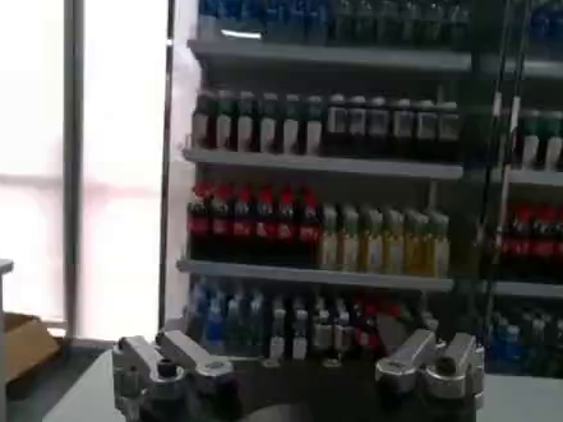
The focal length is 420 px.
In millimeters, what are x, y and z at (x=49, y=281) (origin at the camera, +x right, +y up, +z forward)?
(-1170, -354, 2067)

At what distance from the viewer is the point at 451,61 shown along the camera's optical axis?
1361 millimetres

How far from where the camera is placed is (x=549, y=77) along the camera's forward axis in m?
1.348

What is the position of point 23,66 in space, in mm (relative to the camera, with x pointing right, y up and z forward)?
(-1227, 685, 1961)

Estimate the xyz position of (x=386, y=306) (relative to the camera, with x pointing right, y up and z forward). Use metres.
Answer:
(0.346, -0.318, 1.404)

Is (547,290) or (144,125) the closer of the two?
(547,290)

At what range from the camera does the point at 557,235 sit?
1.374m

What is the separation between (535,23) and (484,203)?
64.1cm

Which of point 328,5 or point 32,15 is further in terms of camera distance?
point 32,15

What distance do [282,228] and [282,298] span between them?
0.307 m

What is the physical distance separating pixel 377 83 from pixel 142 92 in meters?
1.069

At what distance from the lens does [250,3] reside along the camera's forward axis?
1.433 metres

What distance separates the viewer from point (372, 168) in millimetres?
1321

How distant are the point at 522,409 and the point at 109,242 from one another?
188.7 centimetres

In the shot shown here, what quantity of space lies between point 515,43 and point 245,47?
2.533 feet

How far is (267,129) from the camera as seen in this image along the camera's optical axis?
1.344m

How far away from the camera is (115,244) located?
202.7 centimetres

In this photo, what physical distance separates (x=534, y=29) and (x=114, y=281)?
6.553 ft

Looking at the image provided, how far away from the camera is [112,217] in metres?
2.013

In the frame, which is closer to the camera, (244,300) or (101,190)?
(244,300)

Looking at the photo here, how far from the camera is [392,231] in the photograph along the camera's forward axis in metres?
1.361
